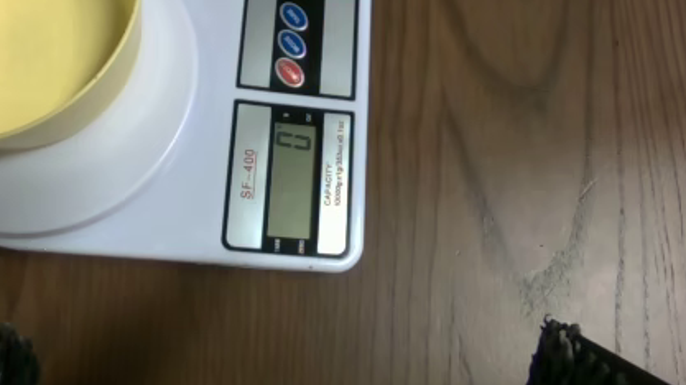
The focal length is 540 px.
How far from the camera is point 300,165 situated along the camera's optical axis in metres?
0.241

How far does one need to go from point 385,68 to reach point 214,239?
12.2 cm

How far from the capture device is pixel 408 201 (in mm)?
261

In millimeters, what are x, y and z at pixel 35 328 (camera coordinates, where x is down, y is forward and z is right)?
(62, 231, -140)

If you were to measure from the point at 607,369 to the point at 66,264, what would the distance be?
0.227 m

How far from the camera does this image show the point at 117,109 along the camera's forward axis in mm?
206

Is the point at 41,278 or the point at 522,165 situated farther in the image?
the point at 522,165

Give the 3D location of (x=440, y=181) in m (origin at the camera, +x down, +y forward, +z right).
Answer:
(-0.005, 0.264, 0.046)

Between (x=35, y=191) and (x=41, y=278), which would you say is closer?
(x=35, y=191)

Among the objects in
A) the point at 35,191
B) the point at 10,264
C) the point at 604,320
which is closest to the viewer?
the point at 35,191

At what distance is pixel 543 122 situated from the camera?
0.276 meters

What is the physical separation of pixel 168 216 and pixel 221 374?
0.244ft

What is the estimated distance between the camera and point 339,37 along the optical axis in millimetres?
257

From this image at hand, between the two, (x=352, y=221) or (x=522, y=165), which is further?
(x=522, y=165)

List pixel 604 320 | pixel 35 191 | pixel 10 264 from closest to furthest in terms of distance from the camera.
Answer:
1. pixel 35 191
2. pixel 10 264
3. pixel 604 320

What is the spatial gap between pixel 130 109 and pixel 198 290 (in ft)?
0.288

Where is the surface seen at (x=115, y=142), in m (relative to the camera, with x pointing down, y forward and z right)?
(-0.020, 0.208, -0.092)

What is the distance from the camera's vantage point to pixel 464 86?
0.905ft

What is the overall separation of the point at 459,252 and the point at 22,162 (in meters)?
0.195

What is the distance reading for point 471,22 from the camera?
0.284m

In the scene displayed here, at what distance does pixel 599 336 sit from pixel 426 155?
11.3 centimetres

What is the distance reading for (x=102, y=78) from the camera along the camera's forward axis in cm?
17.8

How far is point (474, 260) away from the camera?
25.9cm
